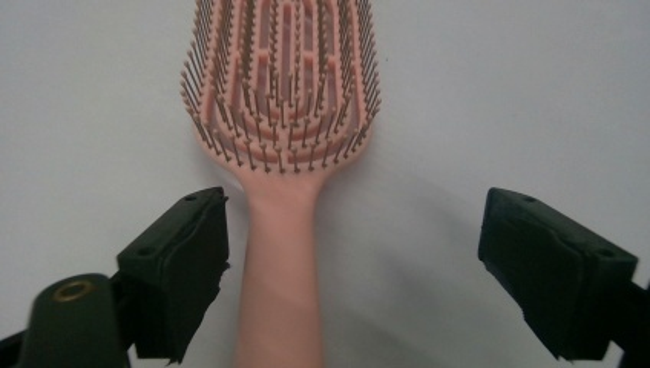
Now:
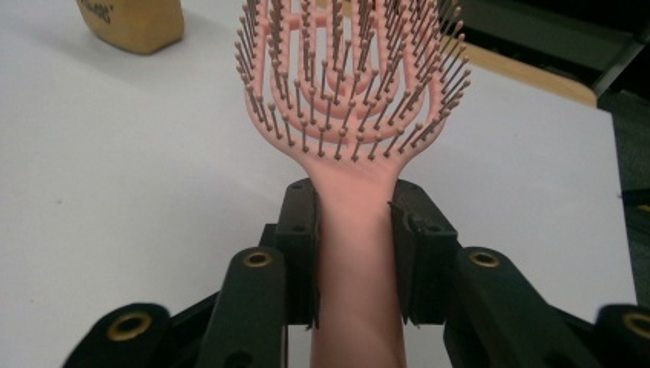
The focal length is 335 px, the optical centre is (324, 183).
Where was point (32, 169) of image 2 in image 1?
out of view
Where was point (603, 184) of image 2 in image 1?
out of view
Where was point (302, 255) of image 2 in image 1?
on the gripper
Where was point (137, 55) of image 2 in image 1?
out of view
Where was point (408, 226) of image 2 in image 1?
on the gripper
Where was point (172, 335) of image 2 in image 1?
on the gripper
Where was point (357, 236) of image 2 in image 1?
moved
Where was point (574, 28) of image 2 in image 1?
out of view
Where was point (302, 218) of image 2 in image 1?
on the gripper
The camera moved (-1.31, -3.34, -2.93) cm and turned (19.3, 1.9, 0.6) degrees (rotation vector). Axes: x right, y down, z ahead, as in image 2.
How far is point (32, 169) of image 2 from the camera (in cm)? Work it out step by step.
In image 1: out of view, so can't triangulate
Estimated depth ~ 19.8 cm
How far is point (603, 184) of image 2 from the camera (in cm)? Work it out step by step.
In image 1: out of view, so can't triangulate
Estimated depth ~ 25.4 cm
